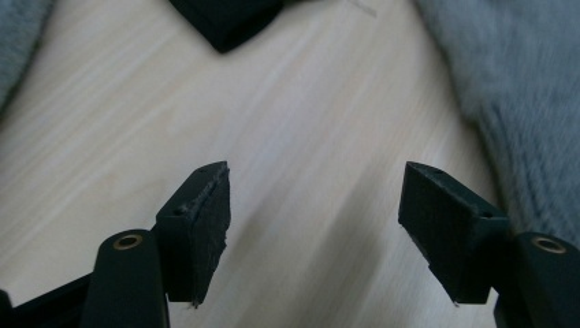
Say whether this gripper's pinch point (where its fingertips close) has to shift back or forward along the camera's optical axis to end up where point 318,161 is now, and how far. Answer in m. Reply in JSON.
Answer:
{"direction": "forward", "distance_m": 0.021}

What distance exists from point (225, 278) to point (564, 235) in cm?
13.4

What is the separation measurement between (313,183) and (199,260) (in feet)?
0.226

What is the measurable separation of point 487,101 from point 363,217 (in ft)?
0.282

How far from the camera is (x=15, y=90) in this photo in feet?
0.489

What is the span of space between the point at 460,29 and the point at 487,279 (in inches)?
5.92

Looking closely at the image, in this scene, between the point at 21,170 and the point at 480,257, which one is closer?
the point at 480,257

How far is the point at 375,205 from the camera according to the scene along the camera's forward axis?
12.7 centimetres

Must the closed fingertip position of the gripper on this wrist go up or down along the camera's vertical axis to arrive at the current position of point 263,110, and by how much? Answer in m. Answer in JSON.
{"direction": "up", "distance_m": 0.034}

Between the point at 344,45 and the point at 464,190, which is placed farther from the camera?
the point at 344,45

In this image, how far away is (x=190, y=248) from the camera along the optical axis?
0.067 metres

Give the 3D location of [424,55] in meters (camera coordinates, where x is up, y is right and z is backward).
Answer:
(0.059, 0.073, -0.159)

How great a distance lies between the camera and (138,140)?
13.8 centimetres

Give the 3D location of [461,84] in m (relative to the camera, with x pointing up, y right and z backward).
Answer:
(0.041, 0.088, -0.151)

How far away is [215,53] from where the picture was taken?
6.24 inches

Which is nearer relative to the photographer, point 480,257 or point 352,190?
point 480,257

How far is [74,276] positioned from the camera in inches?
4.53

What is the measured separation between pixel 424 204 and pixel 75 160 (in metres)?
0.145

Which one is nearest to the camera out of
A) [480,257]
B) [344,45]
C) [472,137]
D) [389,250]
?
[480,257]

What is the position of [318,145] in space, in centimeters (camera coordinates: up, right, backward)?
(0.9, 1.3, -13.7)

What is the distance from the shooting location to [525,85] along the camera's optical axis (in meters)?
0.150

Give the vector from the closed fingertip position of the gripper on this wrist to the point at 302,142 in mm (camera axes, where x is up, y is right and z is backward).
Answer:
(17, -4, -25)

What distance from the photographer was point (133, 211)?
0.410ft

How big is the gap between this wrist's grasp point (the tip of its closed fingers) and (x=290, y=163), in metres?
0.024

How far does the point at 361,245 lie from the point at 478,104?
0.091 meters

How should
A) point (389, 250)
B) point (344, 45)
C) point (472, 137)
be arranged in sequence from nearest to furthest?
point (389, 250) < point (472, 137) < point (344, 45)

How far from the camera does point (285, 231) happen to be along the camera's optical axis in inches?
4.81
